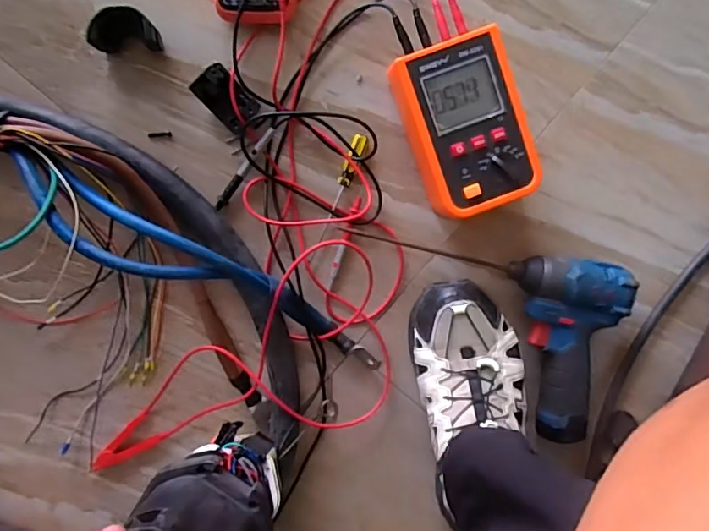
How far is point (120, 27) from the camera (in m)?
0.477
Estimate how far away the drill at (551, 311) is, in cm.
53.4
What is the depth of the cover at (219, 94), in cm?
50.4
